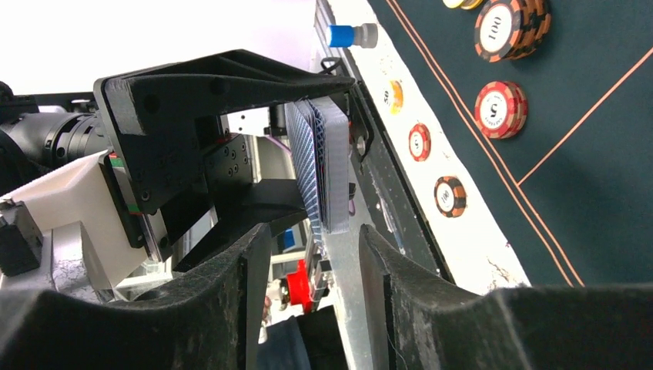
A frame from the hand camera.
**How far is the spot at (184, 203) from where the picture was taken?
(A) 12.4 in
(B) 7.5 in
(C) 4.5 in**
B

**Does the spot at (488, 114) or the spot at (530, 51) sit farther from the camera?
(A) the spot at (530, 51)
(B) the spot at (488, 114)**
B

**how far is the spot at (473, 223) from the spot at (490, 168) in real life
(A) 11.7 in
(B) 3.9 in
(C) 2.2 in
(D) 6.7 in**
C

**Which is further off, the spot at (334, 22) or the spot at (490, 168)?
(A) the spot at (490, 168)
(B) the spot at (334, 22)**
B

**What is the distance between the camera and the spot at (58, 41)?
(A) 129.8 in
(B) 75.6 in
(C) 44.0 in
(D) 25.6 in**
D

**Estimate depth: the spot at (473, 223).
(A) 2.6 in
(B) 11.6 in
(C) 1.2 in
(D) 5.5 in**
B

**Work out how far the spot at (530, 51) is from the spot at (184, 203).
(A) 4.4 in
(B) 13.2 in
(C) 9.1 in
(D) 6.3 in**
C

